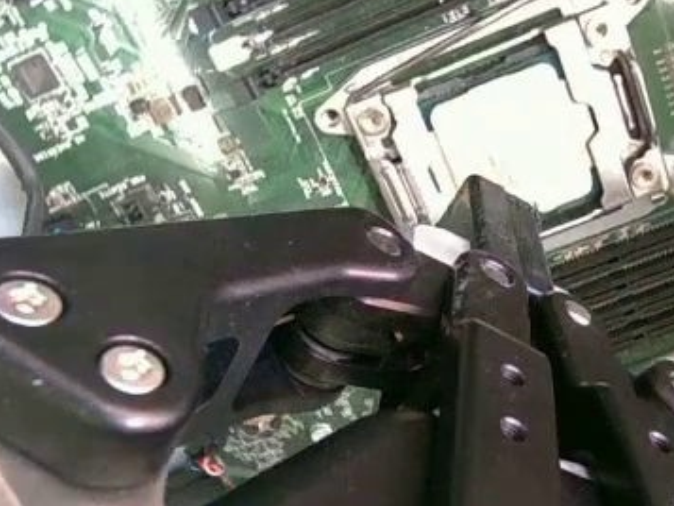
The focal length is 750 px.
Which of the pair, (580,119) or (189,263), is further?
(580,119)

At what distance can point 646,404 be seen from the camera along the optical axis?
10.1 cm

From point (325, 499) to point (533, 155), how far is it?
0.543 ft

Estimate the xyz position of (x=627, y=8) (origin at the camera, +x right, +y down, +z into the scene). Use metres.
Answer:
(0.083, -0.070, 0.205)

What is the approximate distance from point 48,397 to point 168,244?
2.9cm

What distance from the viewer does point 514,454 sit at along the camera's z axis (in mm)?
80

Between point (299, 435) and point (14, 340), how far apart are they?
8.44 inches

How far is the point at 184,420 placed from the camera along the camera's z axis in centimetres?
7.4

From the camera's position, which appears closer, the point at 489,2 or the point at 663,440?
the point at 663,440

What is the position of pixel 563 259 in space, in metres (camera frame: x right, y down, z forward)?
(0.075, 0.002, 0.240)

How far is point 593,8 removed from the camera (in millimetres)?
206

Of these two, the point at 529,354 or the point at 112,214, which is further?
the point at 112,214

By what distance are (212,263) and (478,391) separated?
0.036 meters

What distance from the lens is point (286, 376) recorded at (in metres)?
0.114

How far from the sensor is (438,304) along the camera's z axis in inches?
4.90

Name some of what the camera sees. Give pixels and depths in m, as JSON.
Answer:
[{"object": "cpu", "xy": [516, 131], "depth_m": 0.217}]

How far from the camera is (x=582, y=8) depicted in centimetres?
20.7

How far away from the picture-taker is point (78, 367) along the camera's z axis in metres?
0.073
